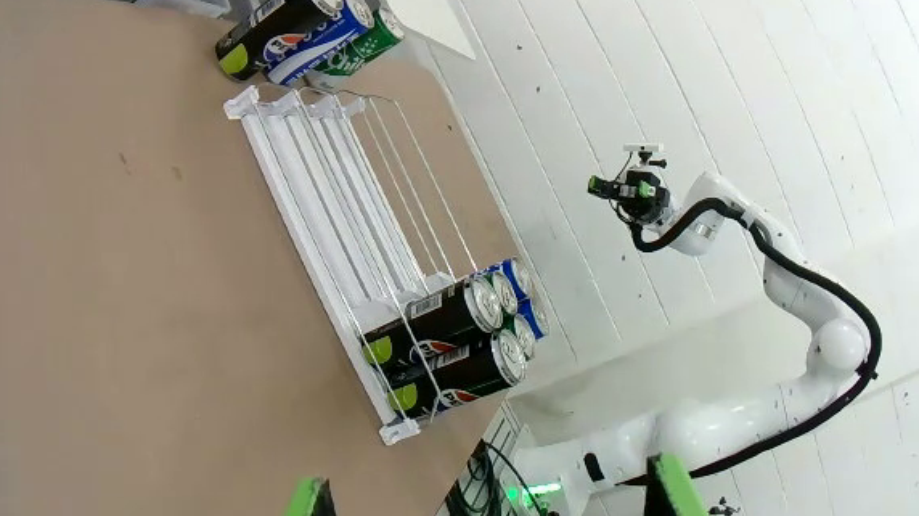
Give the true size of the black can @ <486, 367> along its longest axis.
138 millimeters
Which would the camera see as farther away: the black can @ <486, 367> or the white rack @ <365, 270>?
The white rack
